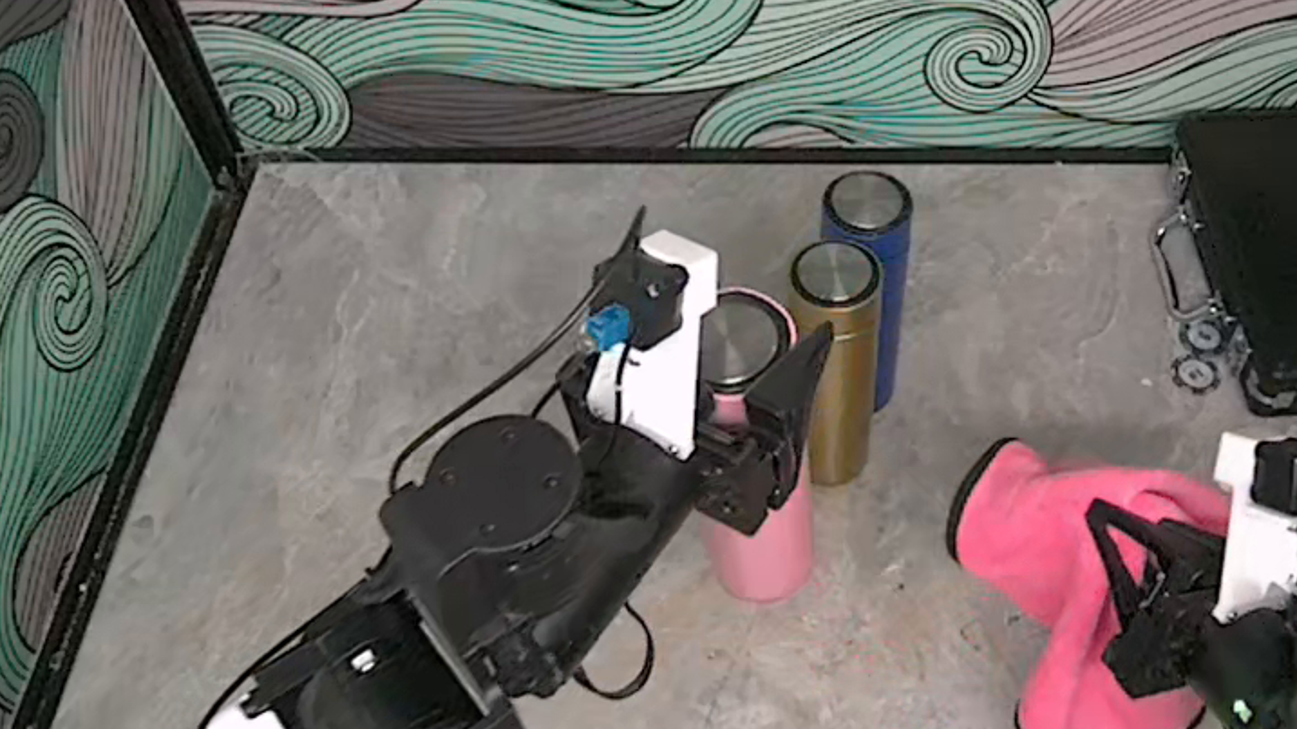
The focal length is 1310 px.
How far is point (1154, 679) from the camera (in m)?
0.656
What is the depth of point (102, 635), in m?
0.934
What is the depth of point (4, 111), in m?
0.944
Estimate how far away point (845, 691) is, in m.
0.907
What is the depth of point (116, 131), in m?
1.097
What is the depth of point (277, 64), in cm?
120.5
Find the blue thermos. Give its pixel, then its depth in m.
(870, 208), 0.902 m
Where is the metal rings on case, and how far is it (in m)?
(1212, 350), 1.092 m
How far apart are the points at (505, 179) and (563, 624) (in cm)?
74.9
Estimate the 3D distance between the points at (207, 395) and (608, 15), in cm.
46.7
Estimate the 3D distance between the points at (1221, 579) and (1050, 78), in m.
0.674
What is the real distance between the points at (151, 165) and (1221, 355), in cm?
93.5
